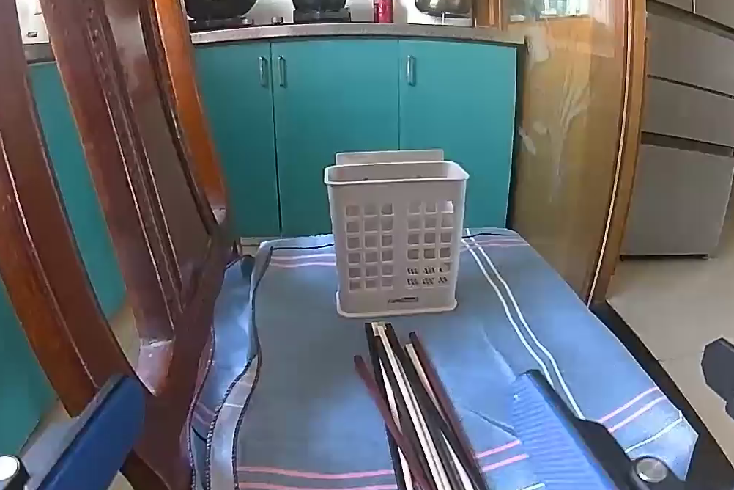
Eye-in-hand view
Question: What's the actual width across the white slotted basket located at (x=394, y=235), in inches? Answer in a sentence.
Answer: The span of the white slotted basket located at (x=394, y=235) from edge to edge is 5.4 in.

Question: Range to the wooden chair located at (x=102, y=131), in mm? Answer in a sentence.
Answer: The z-distance from the camera to the wooden chair located at (x=102, y=131) is 265 mm.

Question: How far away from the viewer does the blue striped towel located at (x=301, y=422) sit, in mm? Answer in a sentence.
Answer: The camera is separated from the blue striped towel located at (x=301, y=422) by 348 mm.

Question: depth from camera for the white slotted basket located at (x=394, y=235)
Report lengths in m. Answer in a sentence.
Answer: The depth of the white slotted basket located at (x=394, y=235) is 0.459 m.

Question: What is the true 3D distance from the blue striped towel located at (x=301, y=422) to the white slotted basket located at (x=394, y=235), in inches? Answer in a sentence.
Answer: Measured in 3D, the distance from the blue striped towel located at (x=301, y=422) to the white slotted basket located at (x=394, y=235) is 8.3 in.

